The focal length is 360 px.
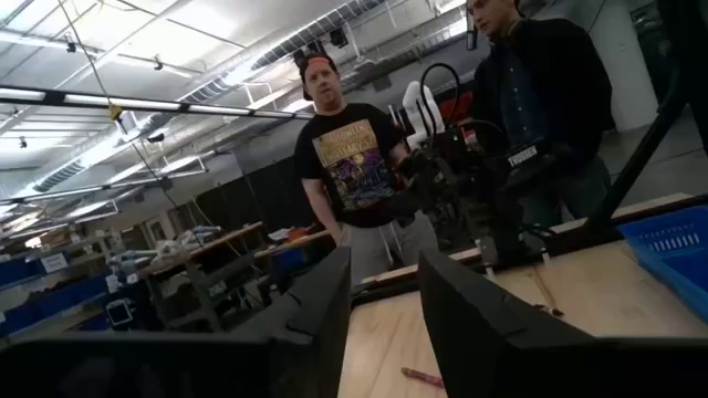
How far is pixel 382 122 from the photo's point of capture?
1.483 m

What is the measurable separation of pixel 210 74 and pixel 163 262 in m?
2.048

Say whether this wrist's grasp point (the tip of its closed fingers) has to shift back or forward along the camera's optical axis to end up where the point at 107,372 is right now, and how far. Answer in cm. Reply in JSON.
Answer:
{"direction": "back", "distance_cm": 7.5}

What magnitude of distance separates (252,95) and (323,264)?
5.099 meters

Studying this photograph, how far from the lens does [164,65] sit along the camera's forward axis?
3602 millimetres

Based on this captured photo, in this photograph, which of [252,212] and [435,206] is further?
[252,212]

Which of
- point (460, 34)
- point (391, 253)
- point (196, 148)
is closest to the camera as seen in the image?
point (391, 253)

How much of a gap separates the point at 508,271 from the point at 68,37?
149.56 inches

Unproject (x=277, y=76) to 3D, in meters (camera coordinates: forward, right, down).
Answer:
(4.798, -1.063, -1.680)

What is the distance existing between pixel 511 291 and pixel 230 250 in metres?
3.499

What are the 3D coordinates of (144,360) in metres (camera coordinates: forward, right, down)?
(0.034, -0.020, 0.015)

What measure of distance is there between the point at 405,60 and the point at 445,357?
499.3 centimetres

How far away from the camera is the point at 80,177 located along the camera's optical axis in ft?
15.422

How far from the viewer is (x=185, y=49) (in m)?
3.541

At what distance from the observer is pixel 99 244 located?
4020 millimetres

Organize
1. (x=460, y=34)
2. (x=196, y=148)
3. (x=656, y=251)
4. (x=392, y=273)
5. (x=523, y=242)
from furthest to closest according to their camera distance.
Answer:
(x=196, y=148), (x=460, y=34), (x=392, y=273), (x=523, y=242), (x=656, y=251)

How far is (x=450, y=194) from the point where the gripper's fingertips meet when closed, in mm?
518

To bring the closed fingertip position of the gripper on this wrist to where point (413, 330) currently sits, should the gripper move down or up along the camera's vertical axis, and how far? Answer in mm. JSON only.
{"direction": "down", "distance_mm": 202}

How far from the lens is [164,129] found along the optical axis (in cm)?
465.2

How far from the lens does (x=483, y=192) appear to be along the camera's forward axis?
69.4 centimetres

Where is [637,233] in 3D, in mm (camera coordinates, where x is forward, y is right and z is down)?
(555, 441, 50)

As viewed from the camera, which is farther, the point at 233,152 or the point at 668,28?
the point at 233,152

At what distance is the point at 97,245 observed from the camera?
13.194 feet

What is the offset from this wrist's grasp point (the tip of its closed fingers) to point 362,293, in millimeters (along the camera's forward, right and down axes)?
(735, 4, 196)

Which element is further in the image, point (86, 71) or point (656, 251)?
point (86, 71)

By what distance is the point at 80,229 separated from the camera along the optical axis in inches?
184.11

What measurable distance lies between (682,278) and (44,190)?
20.128 ft
